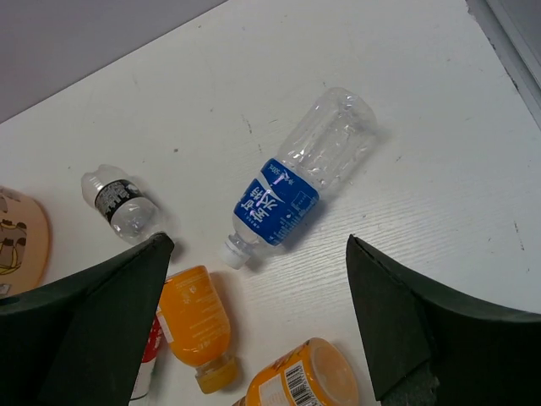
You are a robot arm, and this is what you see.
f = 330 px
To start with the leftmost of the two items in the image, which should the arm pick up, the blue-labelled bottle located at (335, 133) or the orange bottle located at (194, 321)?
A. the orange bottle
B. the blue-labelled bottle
A
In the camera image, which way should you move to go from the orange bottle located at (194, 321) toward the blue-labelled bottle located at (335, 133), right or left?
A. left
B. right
B
